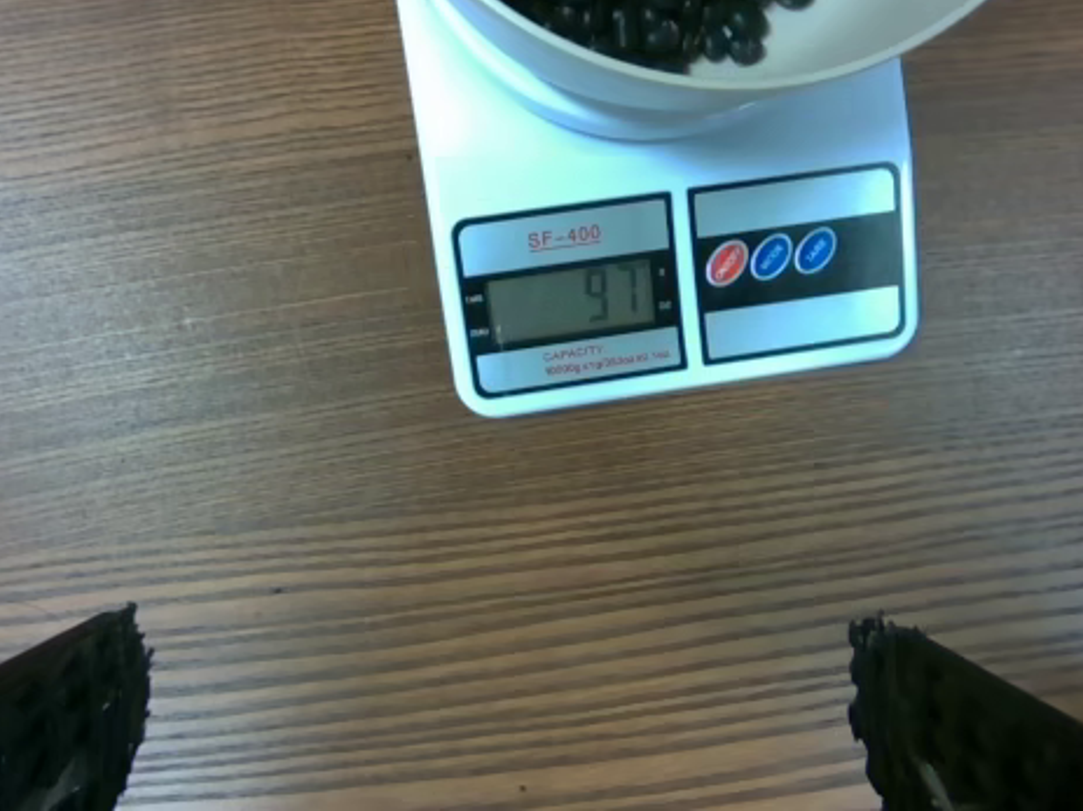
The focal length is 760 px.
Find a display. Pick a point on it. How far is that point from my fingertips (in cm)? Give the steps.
Where the fingertips would meet: pixel (509, 660), depth ≈ 9.5 cm
Display: pixel (595, 297), depth ≈ 23.7 cm
Ahead = object depth - fingertip depth = 23.7 - 9.5 = 14.2 cm
Right of the fingertips ≈ 2.5 cm
Down from the fingertips ≈ -6.3 cm
Straight-line distance = √(ahead² + right² + down²) = √(14.2² + 2.5² + (-6.3)²) = 15.7 cm
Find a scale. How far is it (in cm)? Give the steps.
Position in the image: (679, 251)
Opposite edges: (428, 197), (905, 126)
Span in the image = √((905 - 428)² + (197 - 126)²) = 482 px
Actual span ≈ 15.0 cm
Depth = focal length × actual span / span in the image = 760 × 15.0 / 482 = 23.7 cm
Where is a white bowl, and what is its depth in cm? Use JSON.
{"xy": [885, 8], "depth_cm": 18.6}
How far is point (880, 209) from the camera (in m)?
0.238
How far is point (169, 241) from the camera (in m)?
0.247
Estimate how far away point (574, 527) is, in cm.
26.1
